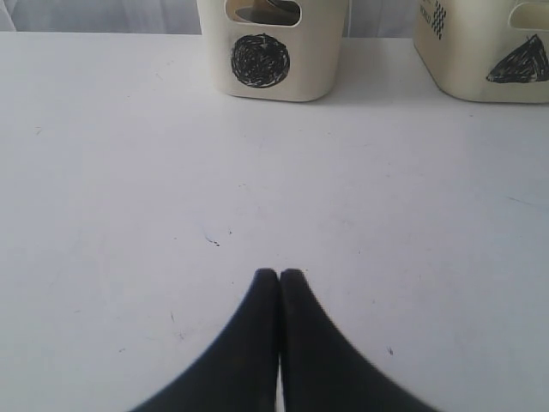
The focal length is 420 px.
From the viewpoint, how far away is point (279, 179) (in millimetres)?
392

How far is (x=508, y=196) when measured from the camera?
38.1cm

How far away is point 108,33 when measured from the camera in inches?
26.89

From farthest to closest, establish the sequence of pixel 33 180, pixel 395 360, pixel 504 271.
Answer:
pixel 33 180
pixel 504 271
pixel 395 360

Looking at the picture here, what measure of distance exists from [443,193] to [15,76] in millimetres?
535

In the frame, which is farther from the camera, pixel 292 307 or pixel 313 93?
pixel 313 93

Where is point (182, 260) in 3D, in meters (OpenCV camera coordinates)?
(-0.067, 0.054, 0.312)

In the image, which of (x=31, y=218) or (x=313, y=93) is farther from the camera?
(x=313, y=93)

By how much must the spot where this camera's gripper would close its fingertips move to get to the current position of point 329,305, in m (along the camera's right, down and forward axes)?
(0.037, 0.047, 0.165)

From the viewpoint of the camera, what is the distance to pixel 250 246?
324 mm

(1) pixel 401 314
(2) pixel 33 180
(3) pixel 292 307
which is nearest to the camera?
(3) pixel 292 307

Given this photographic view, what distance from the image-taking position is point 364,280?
0.989ft

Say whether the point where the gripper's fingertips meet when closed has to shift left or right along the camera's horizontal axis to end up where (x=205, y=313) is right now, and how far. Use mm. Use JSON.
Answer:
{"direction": "left", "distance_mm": 46}

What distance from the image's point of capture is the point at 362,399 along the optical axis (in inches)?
2.41

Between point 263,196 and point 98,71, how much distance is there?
33.9 cm

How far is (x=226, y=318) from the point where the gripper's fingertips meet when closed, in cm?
16.7

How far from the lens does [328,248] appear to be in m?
0.325

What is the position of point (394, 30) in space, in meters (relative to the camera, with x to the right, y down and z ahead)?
(0.198, -0.256, 0.696)

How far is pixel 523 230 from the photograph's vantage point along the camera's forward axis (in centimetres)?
34.7

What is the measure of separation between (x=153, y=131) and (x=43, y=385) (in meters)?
0.275

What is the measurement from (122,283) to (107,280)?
0.036 ft

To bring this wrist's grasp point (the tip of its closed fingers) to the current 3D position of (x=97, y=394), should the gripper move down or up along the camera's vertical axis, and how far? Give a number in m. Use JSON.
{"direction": "down", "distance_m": 0.082}

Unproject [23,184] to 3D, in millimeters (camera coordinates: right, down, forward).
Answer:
(-222, -3, 379)

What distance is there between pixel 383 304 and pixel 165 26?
628mm

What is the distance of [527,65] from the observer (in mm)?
447

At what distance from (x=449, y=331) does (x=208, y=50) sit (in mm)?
370

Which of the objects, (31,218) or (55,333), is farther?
(31,218)
